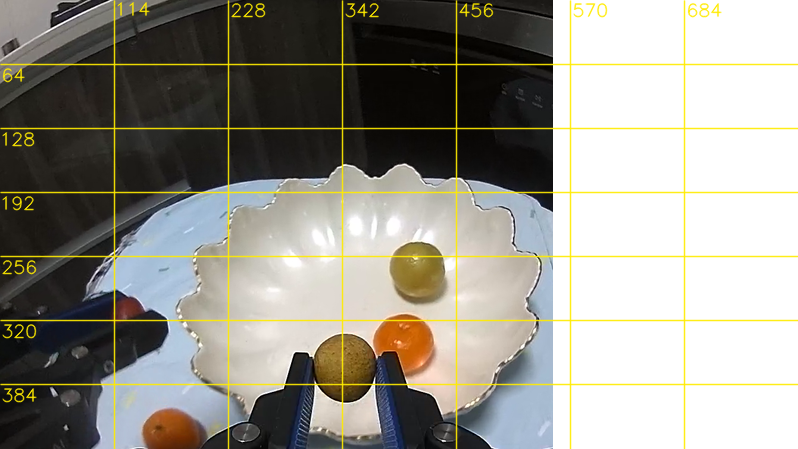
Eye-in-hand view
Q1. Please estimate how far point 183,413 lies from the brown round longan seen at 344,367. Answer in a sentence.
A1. They're about 20.1 centimeters apart.

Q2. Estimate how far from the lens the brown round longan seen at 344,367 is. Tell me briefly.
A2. Somewhere near 10.5 centimeters.

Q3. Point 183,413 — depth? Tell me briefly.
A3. 25.0 centimeters or so.

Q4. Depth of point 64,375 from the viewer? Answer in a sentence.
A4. That's 9.8 centimeters.

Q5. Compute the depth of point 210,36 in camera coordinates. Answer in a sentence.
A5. It's roughly 60.7 centimeters from the lens.

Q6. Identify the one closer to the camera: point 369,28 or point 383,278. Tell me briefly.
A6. Point 383,278, it seems.

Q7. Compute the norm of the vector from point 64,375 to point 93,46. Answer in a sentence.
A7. It's about 61.2 centimeters.

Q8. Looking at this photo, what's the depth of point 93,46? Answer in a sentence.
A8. I'd estimate 52.4 centimeters.

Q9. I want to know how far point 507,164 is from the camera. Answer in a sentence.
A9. It's about 45.7 centimeters away.

